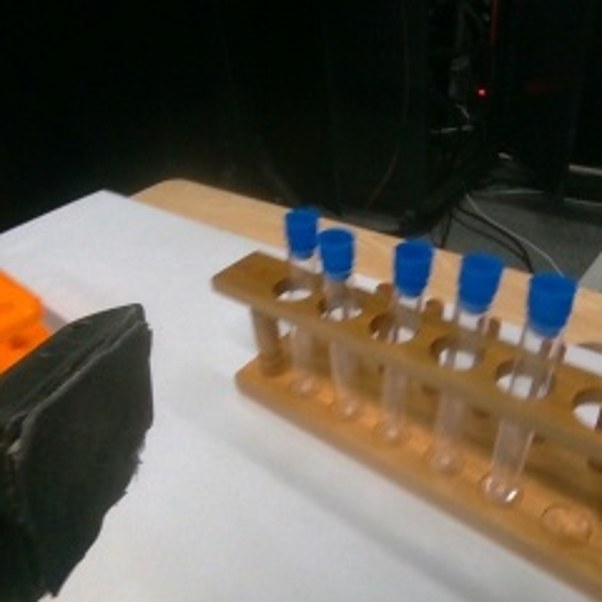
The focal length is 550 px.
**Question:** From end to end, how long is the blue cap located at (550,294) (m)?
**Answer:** Roughly 0.021 meters.

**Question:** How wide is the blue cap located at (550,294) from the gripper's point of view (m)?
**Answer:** Roughly 0.014 meters.

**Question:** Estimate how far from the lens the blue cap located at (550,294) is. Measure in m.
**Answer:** Roughly 0.186 meters.

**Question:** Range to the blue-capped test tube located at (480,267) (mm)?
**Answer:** Roughly 204 millimeters.

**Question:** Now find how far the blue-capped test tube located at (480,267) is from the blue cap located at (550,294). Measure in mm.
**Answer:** Roughly 28 millimeters.

